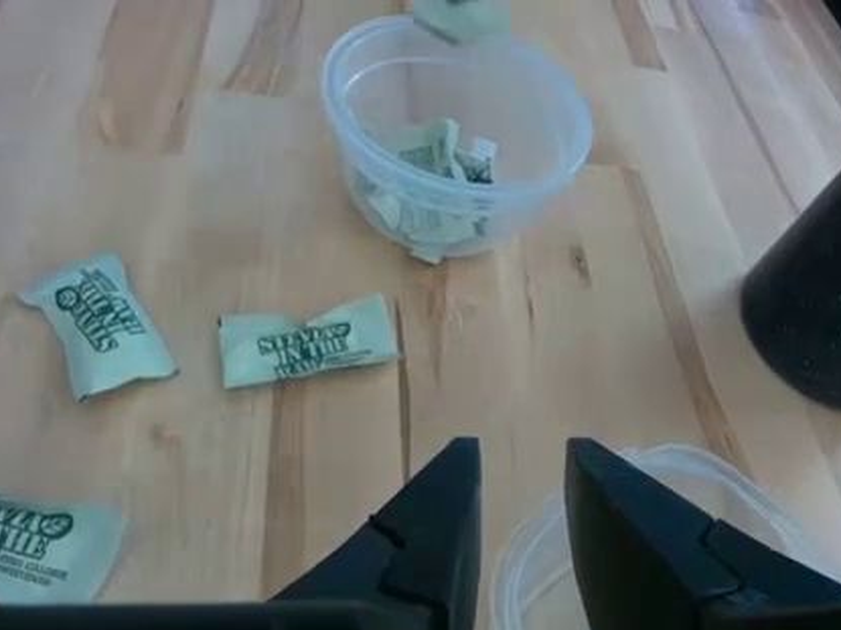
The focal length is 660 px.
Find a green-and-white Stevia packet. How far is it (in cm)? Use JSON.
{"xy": [29, 549], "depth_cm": 17.9}
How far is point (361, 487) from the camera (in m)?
0.214
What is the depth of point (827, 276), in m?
0.253
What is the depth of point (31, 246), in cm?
23.1
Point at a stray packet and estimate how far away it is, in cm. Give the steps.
Position in the image: (278, 347)
Opposite edges: (221, 353), (394, 328)
Apparent size = sqrt((394 - 221)^2 + (353 - 328)^2) = 175 px
Physical size ≈ 6.1 cm
Distance = focal length * physical size / apparent size = 660 * 6.1 / 175 = 23.0 cm
